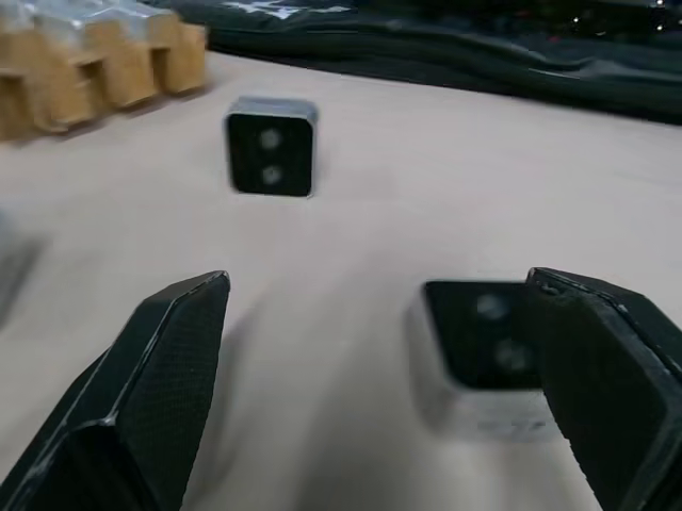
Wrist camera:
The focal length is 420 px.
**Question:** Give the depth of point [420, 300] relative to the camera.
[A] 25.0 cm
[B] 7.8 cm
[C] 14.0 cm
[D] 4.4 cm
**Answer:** C

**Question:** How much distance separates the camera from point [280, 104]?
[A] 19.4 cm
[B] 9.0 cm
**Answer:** A

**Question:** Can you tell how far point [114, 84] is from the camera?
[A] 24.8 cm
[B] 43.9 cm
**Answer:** A

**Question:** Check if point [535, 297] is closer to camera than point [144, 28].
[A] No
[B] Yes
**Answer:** B

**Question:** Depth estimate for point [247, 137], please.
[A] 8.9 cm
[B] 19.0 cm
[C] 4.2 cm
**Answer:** B

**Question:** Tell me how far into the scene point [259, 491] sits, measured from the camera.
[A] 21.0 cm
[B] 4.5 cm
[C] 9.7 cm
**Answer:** C

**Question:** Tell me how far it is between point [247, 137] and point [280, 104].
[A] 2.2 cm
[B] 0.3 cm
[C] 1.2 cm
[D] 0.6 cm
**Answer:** A

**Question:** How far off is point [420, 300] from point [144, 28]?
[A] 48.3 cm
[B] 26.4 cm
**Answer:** B

